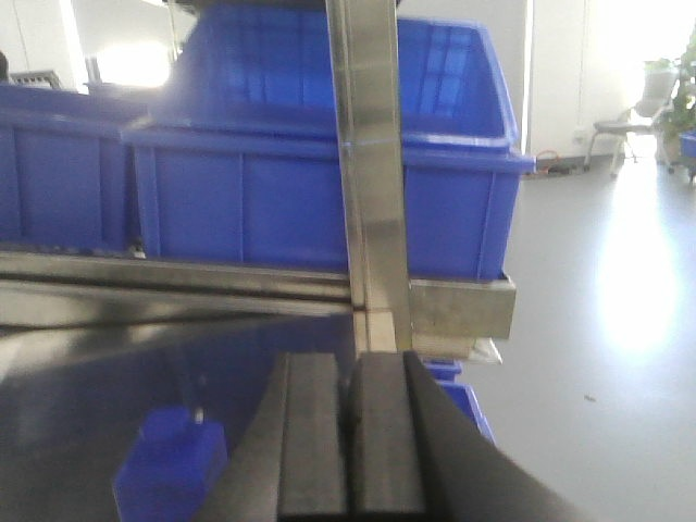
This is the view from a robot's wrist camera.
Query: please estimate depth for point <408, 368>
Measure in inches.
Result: ~4.3 in
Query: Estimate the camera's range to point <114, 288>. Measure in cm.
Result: ~62.8 cm
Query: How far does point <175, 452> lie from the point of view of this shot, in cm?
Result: ~27.5 cm
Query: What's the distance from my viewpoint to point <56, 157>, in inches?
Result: ~26.5 in
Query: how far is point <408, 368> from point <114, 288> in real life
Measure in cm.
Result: ~59.2 cm
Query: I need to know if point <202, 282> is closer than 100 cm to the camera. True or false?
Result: True
